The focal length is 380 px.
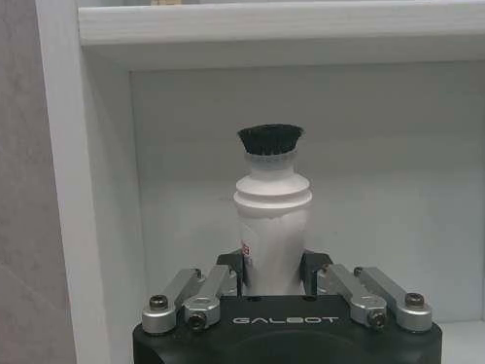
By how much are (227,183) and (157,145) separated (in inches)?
2.13

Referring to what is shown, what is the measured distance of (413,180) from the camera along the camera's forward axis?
10.44 inches

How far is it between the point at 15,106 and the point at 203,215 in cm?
15.3

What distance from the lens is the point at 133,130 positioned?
253 mm

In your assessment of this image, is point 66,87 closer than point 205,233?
Yes

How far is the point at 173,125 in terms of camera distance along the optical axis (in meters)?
0.26

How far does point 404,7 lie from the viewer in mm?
171

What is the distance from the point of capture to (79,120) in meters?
0.17

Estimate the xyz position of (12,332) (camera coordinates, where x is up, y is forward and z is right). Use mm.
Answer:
(-114, 295, -175)

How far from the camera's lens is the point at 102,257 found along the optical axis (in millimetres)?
184

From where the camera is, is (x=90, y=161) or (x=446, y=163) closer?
(x=90, y=161)

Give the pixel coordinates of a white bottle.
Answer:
(273, 219)

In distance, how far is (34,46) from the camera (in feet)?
0.86

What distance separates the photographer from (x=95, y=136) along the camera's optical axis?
0.18 m

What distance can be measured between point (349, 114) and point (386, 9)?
0.308ft

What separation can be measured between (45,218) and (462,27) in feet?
0.94

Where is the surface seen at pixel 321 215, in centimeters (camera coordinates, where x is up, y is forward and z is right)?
(-2.4, 27.0, 5.7)
